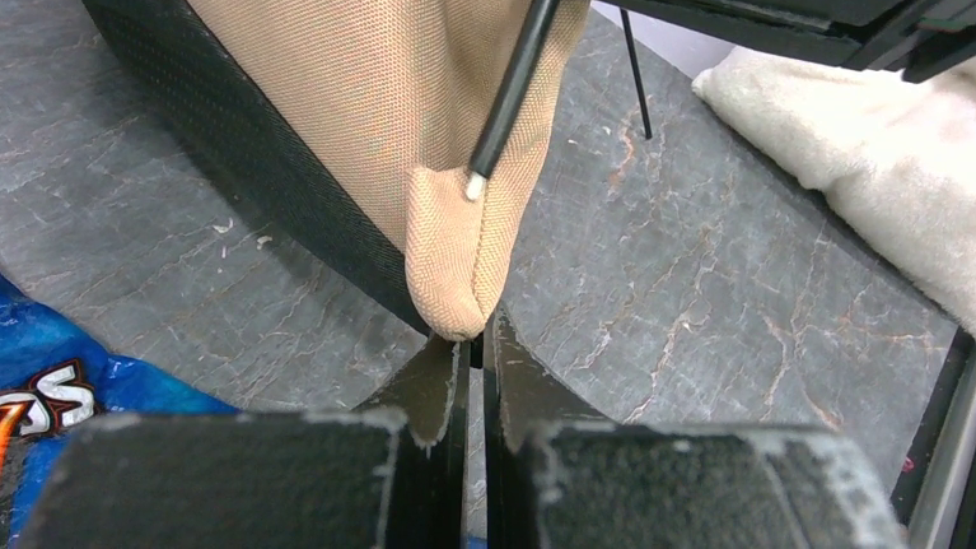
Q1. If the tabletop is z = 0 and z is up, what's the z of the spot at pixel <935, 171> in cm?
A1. ~8.9 centimetres

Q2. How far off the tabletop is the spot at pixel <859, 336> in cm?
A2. ~0.0 centimetres

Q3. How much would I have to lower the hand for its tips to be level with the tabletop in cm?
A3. ~15.0 centimetres

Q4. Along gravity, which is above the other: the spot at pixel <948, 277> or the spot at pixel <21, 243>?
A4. The spot at pixel <948, 277>

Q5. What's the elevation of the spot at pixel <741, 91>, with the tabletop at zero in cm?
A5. ~4.4 centimetres

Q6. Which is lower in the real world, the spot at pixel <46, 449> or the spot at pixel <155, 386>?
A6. The spot at pixel <155, 386>

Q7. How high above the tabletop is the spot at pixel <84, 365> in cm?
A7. ~2.5 centimetres

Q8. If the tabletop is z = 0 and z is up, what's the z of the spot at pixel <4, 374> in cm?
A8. ~3.0 centimetres

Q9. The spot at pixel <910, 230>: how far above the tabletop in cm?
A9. ~4.5 centimetres

